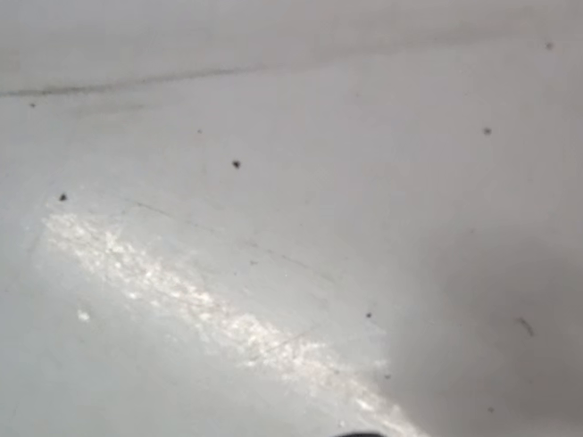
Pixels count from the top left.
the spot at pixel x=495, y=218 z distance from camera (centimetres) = 10.1
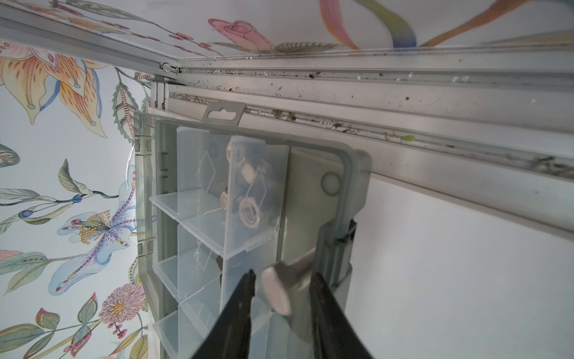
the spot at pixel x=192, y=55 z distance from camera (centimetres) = 29.9
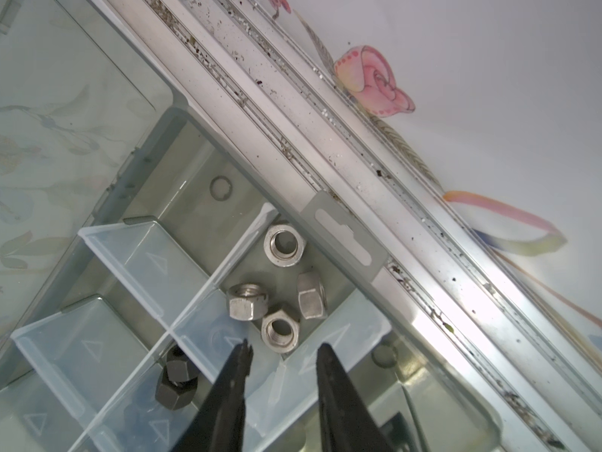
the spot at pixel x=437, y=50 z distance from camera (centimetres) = 8.9
